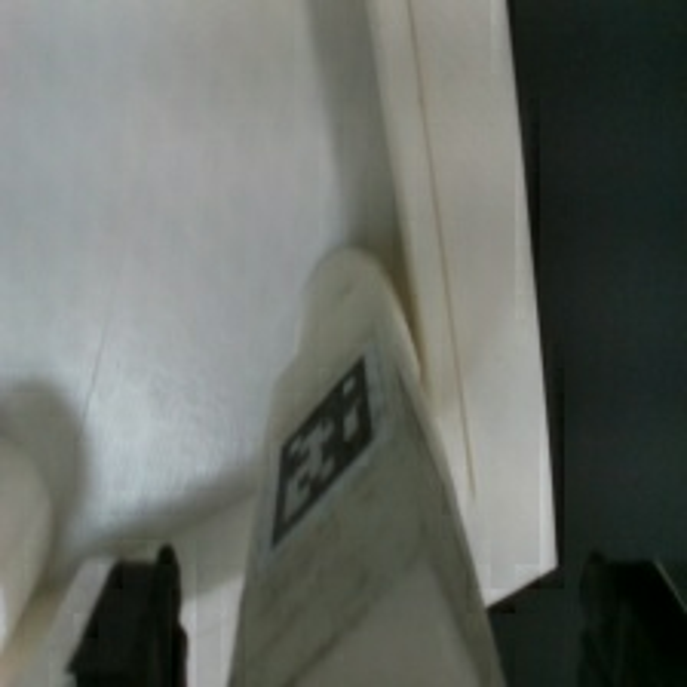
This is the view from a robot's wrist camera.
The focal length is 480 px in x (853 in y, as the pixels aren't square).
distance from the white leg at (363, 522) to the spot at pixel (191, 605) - 8.3 centimeters.
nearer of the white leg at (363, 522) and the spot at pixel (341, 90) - The white leg at (363, 522).
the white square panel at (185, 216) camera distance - 13.8 centimeters.
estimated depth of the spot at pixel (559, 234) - 14.6 centimeters.
